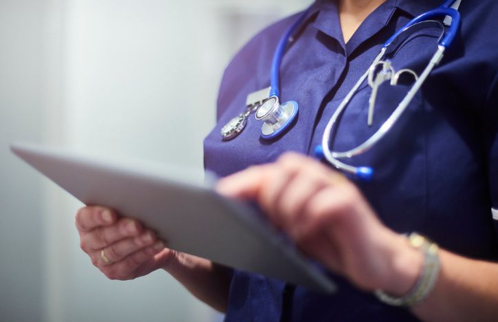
- Measure longest side of the white tablet.
[A] 0.07 metres
[B] 0.26 metres
[C] 0.51 metres
[D] 0.14 metres
- [B] 0.26 metres
- Let me know the depth of the white tablet.
[A] 0.32 metres
[B] 1.09 metres
[C] 0.59 metres
- [A] 0.32 metres
- Could you estimate how far the stethoscope chest piece is from the camera?
[A] 0.44 metres
[B] 0.76 metres
[C] 1.29 metres
- [A] 0.44 metres
- How wide does the stethoscope chest piece measure?
[A] 0.05 metres
[B] 0.02 metres
[C] 0.08 metres
[D] 0.03 metres
- [A] 0.05 metres
